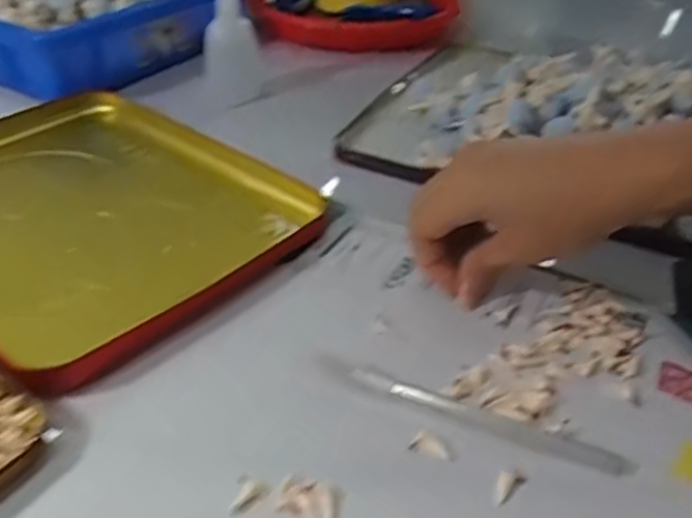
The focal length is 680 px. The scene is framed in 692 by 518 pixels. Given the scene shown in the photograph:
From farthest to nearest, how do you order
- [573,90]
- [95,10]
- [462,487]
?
[95,10] → [573,90] → [462,487]

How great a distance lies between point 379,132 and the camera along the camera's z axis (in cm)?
46.8

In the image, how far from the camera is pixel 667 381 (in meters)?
0.321

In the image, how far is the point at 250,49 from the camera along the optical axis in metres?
0.546

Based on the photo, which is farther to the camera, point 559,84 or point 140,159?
point 559,84

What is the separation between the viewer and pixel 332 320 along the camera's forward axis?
0.344 metres

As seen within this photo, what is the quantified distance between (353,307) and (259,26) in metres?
0.434

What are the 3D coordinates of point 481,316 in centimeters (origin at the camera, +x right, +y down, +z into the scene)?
(7.0, 3.0, 35.2)

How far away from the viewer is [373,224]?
0.407 metres

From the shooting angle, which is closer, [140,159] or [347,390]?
[347,390]

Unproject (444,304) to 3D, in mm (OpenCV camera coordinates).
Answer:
(52, 24, 357)

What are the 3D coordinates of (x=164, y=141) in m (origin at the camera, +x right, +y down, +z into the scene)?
(-0.125, -0.081, 0.470)

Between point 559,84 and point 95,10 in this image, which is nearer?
point 559,84

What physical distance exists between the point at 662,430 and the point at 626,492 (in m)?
0.040

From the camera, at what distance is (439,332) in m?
0.344

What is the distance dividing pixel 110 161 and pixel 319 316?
20.2 cm

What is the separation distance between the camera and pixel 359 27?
628 millimetres

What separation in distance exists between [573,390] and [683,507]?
6.5 centimetres

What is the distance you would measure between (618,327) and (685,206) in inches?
2.81

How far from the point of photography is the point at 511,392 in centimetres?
30.6

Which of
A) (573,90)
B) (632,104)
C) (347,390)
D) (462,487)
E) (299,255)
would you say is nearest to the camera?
(462,487)

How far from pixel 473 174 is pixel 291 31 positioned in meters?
0.408

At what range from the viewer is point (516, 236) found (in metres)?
0.368
